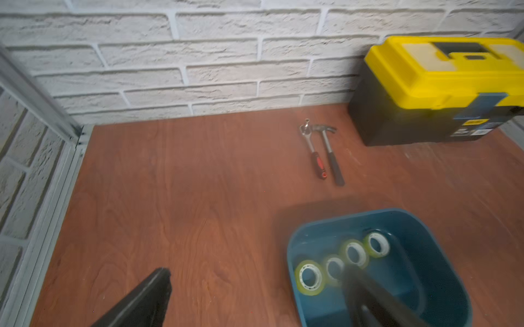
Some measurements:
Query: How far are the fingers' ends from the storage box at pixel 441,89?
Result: 17.1 inches
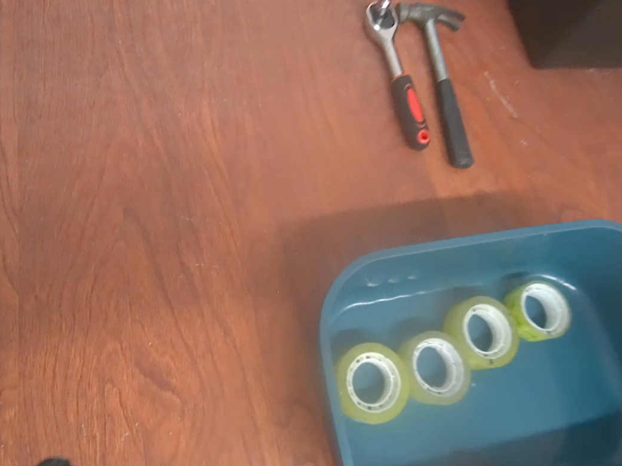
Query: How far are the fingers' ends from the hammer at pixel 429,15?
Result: 16.5 inches
